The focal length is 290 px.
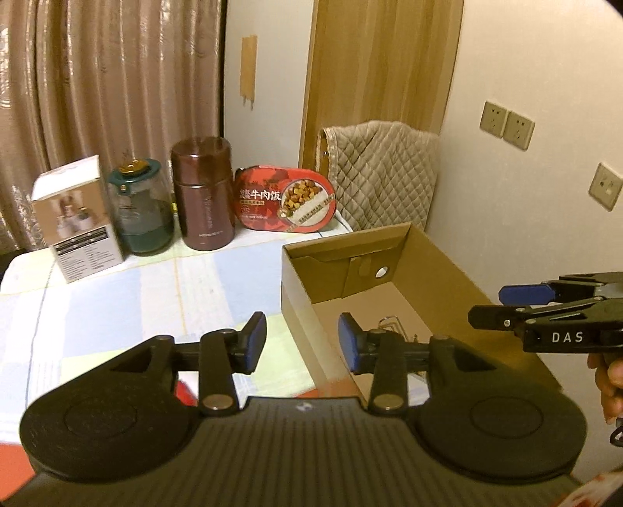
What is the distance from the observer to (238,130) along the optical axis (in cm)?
106.3

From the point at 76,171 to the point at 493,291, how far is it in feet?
3.635

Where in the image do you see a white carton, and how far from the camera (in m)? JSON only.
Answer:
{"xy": [76, 218], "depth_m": 0.374}

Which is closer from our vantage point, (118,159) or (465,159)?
(465,159)

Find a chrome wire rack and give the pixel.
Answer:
[391, 322]

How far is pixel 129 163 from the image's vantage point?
0.440 metres

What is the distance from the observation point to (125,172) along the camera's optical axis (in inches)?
16.49

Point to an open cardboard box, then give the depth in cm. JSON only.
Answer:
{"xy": [436, 250], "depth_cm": 39.0}

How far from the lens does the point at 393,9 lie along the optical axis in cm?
50.1

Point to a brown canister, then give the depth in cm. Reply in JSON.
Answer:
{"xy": [205, 199], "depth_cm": 47.8}

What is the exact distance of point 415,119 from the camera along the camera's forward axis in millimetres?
750

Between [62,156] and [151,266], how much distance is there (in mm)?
991

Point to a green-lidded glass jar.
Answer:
(140, 207)

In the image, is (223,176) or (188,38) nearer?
(223,176)

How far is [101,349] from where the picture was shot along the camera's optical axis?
13.32 inches

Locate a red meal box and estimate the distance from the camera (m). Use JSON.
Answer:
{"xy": [288, 199], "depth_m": 0.568}

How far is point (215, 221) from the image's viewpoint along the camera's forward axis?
510 mm

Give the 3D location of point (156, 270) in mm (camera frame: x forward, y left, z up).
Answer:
(480, 268, -39)

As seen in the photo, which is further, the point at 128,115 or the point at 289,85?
the point at 128,115

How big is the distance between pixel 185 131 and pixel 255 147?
552mm

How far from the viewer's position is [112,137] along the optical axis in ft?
3.460

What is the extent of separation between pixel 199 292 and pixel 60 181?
0.314m

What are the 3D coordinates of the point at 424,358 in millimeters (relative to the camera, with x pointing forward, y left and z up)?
(91, -42, -38)
